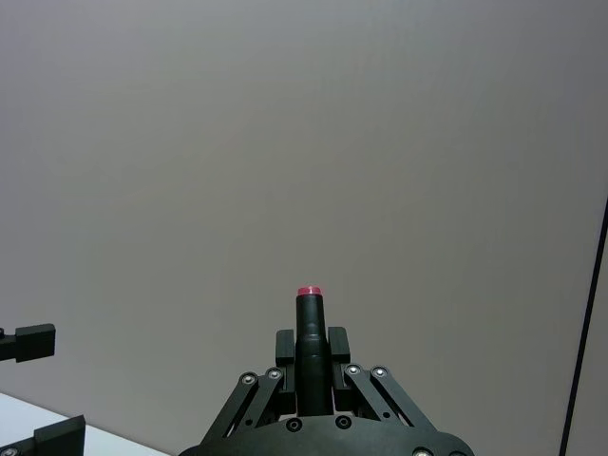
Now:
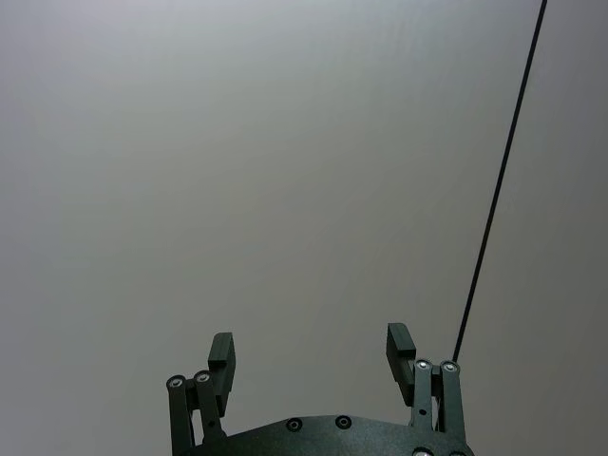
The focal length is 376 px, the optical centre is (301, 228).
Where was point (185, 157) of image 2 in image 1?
[247, 19]
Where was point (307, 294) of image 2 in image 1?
[422, 146]
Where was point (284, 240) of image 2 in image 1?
[386, 90]
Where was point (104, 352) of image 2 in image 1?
[186, 257]
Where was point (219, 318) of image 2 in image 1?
[318, 194]
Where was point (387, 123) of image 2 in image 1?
out of view
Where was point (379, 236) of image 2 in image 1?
[506, 60]
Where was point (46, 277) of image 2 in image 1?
[103, 190]
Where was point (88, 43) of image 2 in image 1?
out of view
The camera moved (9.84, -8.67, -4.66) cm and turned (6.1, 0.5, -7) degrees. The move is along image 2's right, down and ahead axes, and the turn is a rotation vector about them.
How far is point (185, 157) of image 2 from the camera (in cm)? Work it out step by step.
In image 1: (247, 19)
Lens distortion: small
Corrected for the turn = (247, 19) rotated by (-6.1, -0.5, 7) degrees = (269, 64)
Disparity in y = 64 - 157 = -93 px
Pixels from centre = 64 - 228 = -164 px
Depth = (focal length · move down - pixels from centre · move ahead) / disparity = (376 · (-8.67) - (-164) · (-4.66)) / (-93) = (-3259.92 - 764.24) / (-93) = -4024.16 / (-93) = 43.3 cm
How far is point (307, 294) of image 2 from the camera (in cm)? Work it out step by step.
In image 1: (422, 146)
Lens distortion: small
Corrected for the turn = (422, 146) rotated by (-6.1, -0.5, 7) degrees = (423, 202)
Disparity in x = 423 - 307 = 116 px
Pixels from centre = 423 - 301 = 122 px
Depth = (focal length · move right - pixels from centre · move ahead) / disparity = (376 · 9.84 - 122 · (-4.66)) / 116 = (3699.84 - (-568.52)) / 116 = 4268.36 / 116 = 36.8 cm
